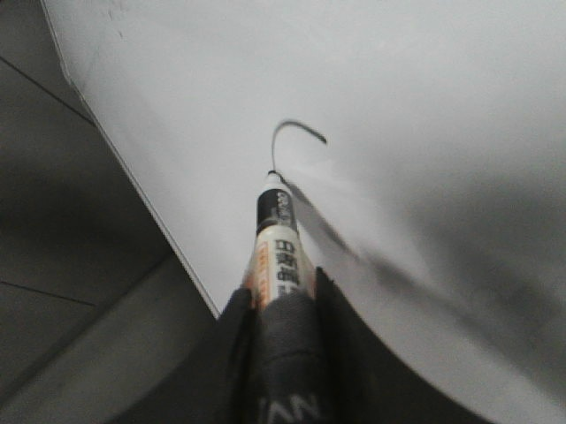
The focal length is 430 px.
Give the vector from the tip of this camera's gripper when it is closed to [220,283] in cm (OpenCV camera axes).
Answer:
(-5.4, 3.8, 25.4)

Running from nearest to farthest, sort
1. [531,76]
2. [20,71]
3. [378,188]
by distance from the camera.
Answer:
[531,76]
[378,188]
[20,71]

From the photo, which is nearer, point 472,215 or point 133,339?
point 472,215

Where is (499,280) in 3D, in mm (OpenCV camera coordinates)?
(59, 21, 117)

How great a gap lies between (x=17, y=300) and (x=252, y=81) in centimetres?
112.1

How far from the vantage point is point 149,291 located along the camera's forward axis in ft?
4.368

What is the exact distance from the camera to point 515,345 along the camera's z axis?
122 millimetres

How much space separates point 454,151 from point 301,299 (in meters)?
0.055

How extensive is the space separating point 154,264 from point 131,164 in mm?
860

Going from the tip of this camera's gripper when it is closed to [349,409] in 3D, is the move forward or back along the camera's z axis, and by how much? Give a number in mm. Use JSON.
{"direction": "back", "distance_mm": 52}

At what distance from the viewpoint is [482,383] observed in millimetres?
138

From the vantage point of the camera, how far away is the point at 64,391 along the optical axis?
1310 mm

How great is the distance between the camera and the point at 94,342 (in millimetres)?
1337

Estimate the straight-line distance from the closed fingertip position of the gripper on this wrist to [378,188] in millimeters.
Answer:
54

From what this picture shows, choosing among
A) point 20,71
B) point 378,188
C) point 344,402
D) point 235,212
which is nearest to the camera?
point 344,402

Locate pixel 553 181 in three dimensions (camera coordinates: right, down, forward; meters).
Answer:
(0.058, -0.004, 0.094)

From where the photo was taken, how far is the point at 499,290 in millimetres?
119

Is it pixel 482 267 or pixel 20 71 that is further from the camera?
pixel 20 71

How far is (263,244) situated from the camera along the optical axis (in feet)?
0.439

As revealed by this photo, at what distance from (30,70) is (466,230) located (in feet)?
2.611

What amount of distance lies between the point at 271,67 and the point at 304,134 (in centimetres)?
2.9

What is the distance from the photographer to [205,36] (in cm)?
20.7

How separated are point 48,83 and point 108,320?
82.3cm

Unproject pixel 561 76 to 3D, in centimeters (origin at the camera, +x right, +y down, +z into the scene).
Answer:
(5.4, -2.4, 8.5)

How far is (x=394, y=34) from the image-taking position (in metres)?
0.114

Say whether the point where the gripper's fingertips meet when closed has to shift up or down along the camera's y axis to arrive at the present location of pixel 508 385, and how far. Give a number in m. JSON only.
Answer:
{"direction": "down", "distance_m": 0.022}

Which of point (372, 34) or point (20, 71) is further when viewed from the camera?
point (20, 71)
